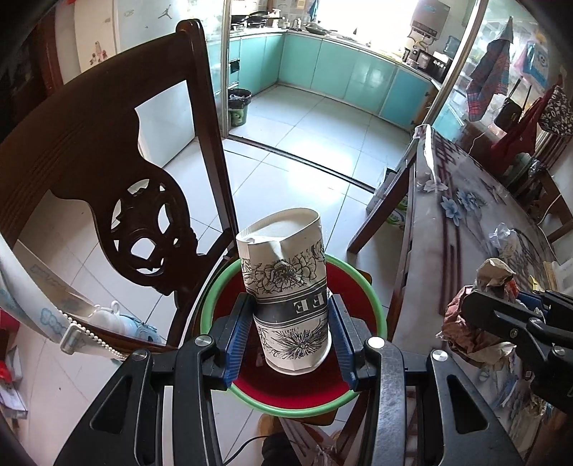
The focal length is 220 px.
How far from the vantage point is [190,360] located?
64mm

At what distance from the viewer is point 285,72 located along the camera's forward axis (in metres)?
2.106

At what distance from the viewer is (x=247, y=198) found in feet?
4.045

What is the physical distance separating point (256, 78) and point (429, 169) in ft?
7.175

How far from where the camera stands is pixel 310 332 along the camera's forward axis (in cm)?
11.3

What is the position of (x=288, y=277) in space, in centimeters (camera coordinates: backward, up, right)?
(-10.6, -1.7, 0.1)

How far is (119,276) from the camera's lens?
34.78 inches

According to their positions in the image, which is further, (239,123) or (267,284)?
(239,123)

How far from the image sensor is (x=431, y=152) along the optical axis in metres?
0.426

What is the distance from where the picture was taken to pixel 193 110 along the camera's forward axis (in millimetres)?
291

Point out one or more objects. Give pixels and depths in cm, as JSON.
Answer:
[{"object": "basin", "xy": [377, 307], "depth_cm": 28.3}, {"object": "paper cup", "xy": [287, 283], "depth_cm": 10.6}, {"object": "dark bin", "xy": [238, 108], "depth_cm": 147.2}, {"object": "dark wooden chair", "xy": [107, 151], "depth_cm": 17.2}]

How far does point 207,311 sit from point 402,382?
0.809ft

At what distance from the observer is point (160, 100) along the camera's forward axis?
0.937 meters

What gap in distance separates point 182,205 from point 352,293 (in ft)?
1.008

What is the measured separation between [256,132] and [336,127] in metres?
0.765

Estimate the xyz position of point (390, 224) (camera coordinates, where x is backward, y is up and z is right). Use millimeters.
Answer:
(-1279, 106, 653)

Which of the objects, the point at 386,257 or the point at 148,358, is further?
the point at 386,257

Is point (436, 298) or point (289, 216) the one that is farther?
point (436, 298)
